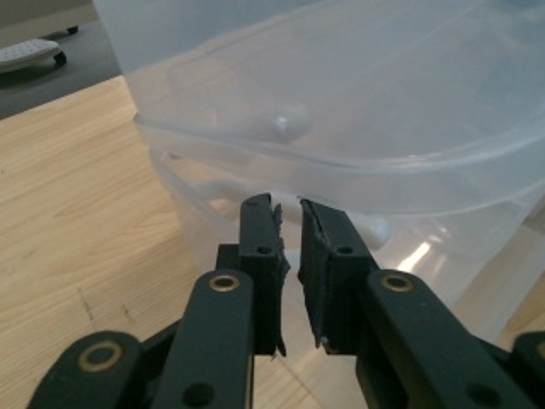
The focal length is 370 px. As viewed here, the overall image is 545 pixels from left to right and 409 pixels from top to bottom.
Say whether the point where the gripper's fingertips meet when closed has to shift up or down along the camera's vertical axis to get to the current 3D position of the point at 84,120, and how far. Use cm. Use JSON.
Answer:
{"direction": "up", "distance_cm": 9.9}

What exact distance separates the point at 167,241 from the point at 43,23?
125.8 centimetres

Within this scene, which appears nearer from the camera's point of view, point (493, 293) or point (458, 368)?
point (458, 368)

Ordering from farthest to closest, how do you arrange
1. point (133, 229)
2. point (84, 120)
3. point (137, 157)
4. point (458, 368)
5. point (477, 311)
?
point (84, 120) → point (137, 157) → point (133, 229) → point (477, 311) → point (458, 368)

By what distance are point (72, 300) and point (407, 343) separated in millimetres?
253

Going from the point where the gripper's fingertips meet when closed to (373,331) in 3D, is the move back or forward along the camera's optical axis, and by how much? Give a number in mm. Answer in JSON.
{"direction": "back", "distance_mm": 42}

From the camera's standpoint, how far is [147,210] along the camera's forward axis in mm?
305

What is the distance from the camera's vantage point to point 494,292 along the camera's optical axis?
0.258m

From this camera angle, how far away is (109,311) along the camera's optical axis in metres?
0.244

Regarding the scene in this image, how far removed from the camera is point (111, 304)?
0.248 meters

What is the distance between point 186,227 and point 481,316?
0.696ft

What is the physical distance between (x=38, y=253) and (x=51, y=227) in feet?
0.083

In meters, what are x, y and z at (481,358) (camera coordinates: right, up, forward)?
(0.030, -0.022, 0.055)

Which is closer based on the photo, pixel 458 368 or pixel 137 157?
pixel 458 368

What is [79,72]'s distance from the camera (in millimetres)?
1599

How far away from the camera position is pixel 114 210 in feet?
0.997

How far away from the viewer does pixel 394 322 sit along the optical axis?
0.204 feet

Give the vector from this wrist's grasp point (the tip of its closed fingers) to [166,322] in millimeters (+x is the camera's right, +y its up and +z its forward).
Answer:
(-74, -72, 127)

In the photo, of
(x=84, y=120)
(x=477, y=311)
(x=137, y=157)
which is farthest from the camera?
(x=84, y=120)

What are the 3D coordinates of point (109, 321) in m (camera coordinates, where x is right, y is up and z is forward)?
(-0.109, -0.078, 0.240)

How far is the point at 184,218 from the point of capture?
28.8cm

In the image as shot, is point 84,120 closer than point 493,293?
No

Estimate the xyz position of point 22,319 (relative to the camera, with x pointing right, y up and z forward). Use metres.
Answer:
(-0.170, -0.078, 0.238)

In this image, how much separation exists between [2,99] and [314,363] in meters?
1.763

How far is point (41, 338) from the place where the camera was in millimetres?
230

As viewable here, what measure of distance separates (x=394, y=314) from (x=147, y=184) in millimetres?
295

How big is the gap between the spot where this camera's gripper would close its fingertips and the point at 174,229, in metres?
0.197
